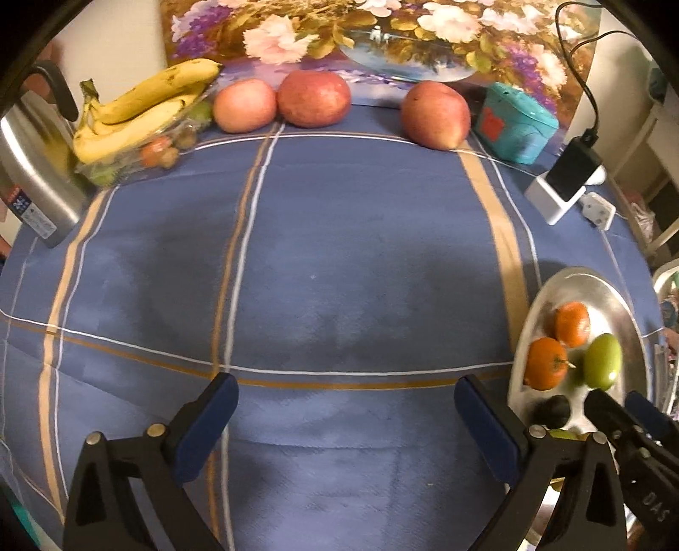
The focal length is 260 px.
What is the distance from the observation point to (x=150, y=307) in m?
0.15

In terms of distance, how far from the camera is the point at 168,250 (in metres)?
0.17

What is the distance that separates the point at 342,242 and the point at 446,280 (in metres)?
0.08

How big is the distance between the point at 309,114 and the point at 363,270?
178 mm

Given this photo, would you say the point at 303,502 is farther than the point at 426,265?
No

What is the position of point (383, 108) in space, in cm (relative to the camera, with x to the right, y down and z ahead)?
(5.1, -24.1, 26.5)

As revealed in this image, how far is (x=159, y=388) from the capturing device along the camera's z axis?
135mm

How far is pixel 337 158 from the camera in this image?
0.699 ft

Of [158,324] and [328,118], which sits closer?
[158,324]

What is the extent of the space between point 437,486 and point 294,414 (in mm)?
101

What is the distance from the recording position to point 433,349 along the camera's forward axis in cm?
15.4

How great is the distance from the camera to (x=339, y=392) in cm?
14.3

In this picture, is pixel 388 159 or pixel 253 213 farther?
pixel 388 159

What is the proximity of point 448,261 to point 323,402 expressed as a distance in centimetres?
12.8

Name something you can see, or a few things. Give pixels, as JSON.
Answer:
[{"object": "steel kettle", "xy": [38, 170]}]

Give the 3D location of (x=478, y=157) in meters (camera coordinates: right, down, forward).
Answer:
(0.151, -0.158, 0.233)

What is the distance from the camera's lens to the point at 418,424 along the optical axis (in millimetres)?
137

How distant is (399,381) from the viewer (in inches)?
5.77
